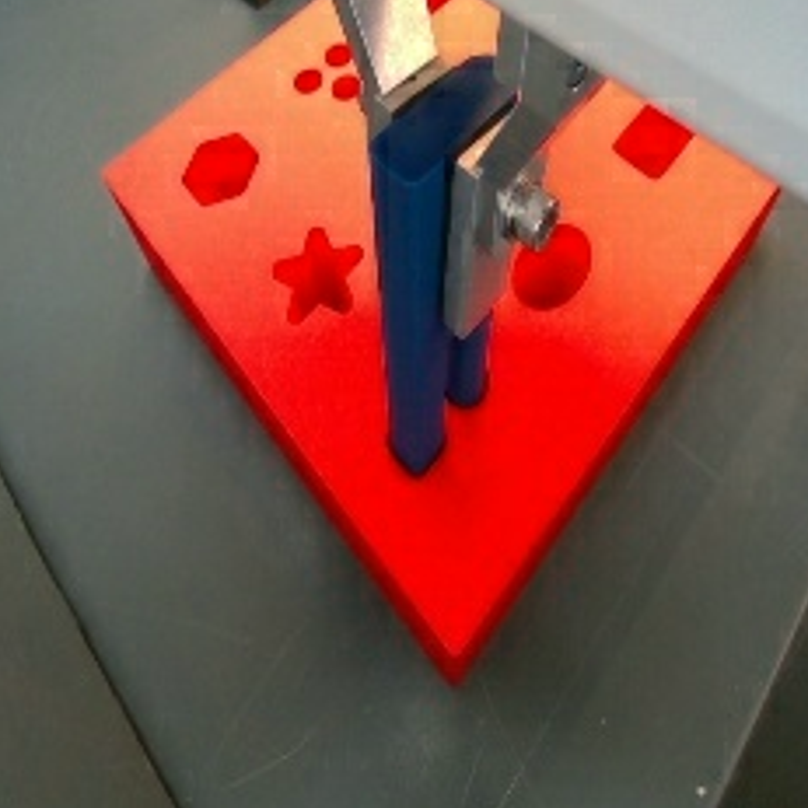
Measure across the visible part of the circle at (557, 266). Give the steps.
Physical size ~ 3.6 cm
Edge pixels: (515, 296), (589, 244)
Size in the image = sqrt((589 - 515)**2 + (296 - 244)**2) = 90 px
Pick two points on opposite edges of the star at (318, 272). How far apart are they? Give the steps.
Physical size ~ 3.2 cm
Edge pixels: (279, 282), (357, 264)
Size in the image = sqrt((357 - 279)**2 + (282 - 264)**2) = 80 px
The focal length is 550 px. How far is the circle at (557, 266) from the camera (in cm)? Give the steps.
Depth = focal length * physical size / size in the image = 550 * 3.6 / 90 = 22.0 cm
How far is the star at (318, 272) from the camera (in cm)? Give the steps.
Depth = focal length * physical size / size in the image = 550 * 3.2 / 80 = 22.0 cm
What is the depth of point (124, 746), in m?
0.19
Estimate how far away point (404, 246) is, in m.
0.12
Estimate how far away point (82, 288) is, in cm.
29.3
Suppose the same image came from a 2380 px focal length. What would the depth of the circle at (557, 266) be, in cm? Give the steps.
Depth = focal length * physical size / size in the image = 2380 * 3.6 / 90 = 95.2 cm
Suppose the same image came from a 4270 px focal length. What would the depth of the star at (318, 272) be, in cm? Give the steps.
Depth = focal length * physical size / size in the image = 4270 * 3.2 / 80 = 170.8 cm
